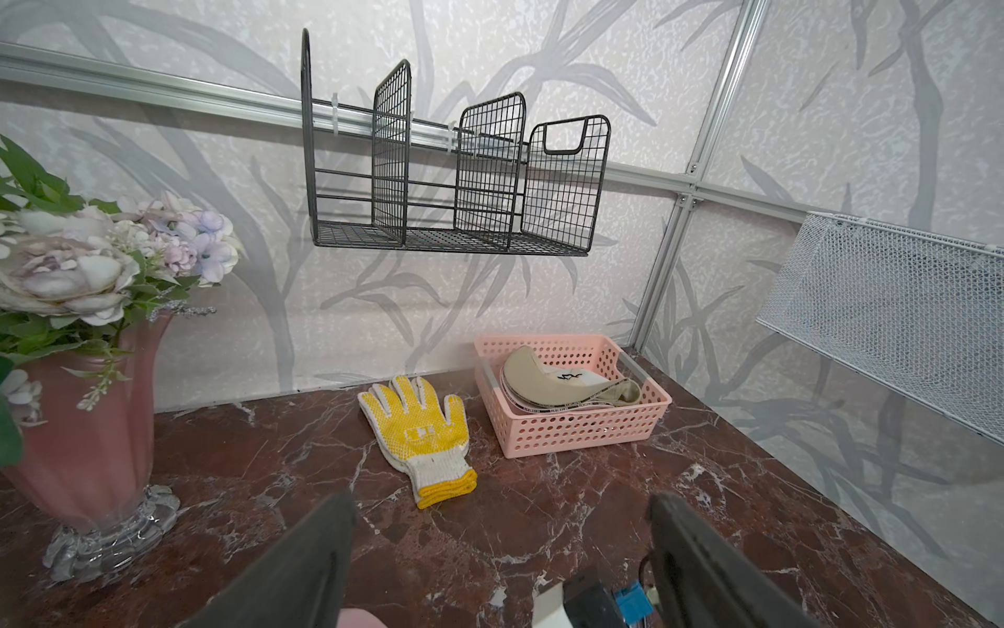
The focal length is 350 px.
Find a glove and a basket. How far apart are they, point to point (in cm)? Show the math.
Glove: at (423, 439), depth ≈ 50.9 cm
Basket: at (531, 435), depth ≈ 50.6 cm
Gap across the image ≈ 15.5 cm
Depth gap = 50.9 − 50.6 = 0.3 cm
Total distance = √(gap across the image² + depth gap²) = √(15.5² + 0.3²) = 15.5 cm
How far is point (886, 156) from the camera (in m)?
0.546
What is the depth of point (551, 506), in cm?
46.5
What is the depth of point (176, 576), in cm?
33.1
